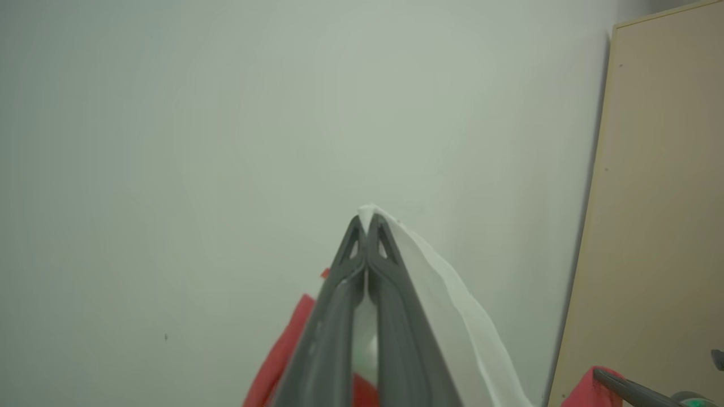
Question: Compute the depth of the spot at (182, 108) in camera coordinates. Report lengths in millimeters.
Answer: Roughly 353 mm.

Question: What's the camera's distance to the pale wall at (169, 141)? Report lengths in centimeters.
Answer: The pale wall at (169, 141) sits about 35.3 cm away.

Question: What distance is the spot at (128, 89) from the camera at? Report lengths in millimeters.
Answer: Looks like 324 mm.

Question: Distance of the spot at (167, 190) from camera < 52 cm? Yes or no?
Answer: yes

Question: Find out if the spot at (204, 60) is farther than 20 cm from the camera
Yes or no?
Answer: yes

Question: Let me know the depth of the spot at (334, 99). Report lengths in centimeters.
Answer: Around 43.5 cm.

